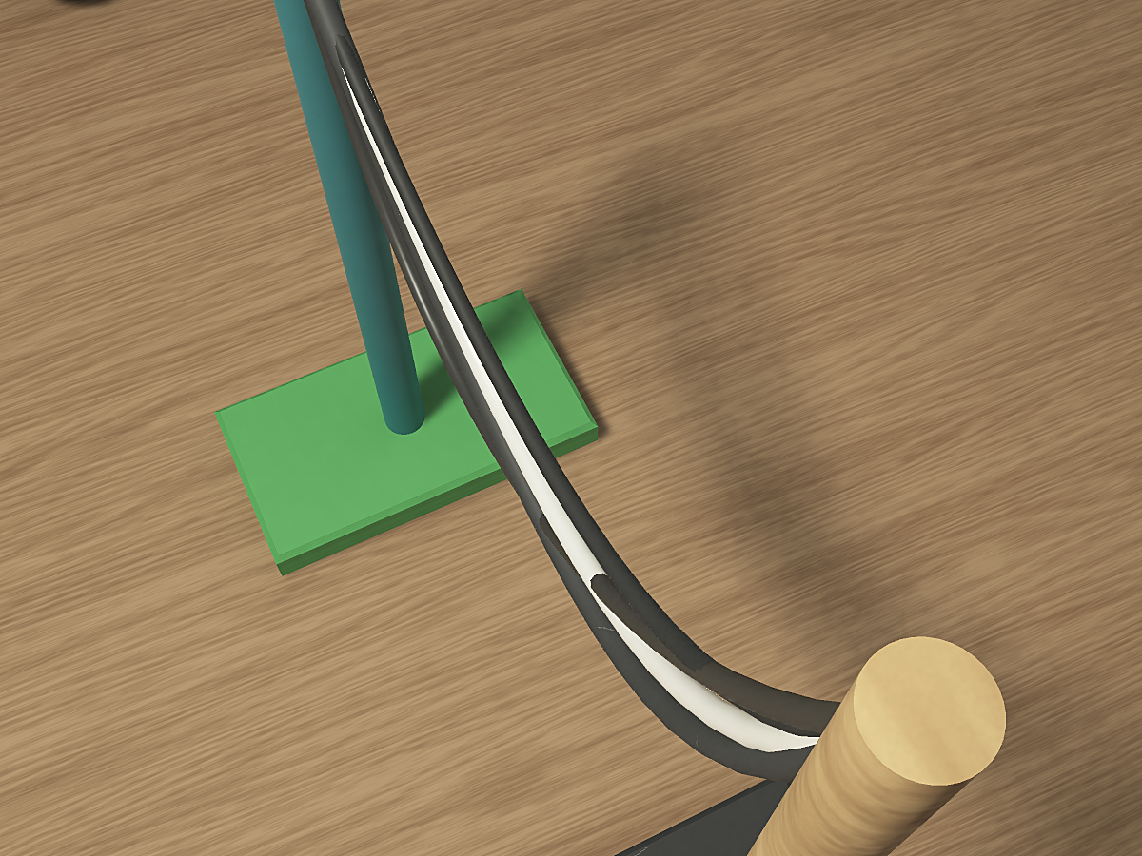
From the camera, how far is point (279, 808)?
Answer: Around 44.6cm.
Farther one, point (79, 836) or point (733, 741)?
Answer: Point (79, 836).
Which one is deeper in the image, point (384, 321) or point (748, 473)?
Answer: Point (748, 473).
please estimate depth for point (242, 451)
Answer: Around 49.0cm.
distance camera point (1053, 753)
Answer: Around 45.4cm.
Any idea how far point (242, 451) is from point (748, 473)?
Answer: Around 18.6cm.
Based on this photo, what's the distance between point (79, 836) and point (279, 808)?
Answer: Around 6.5cm.
